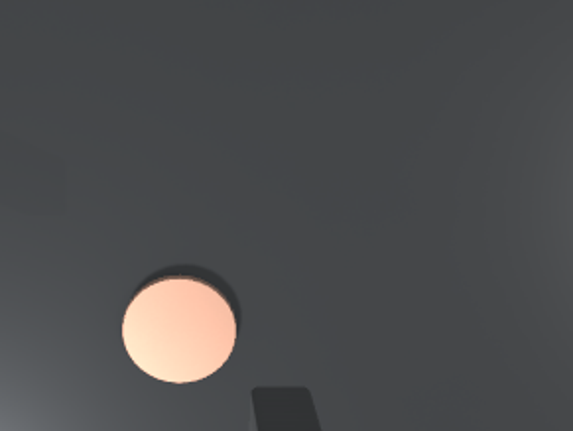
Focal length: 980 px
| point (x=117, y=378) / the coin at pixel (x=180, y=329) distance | 0.7 inches |
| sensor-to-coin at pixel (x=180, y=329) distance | 8.2 inches |
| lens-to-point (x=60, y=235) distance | 8.0 inches |
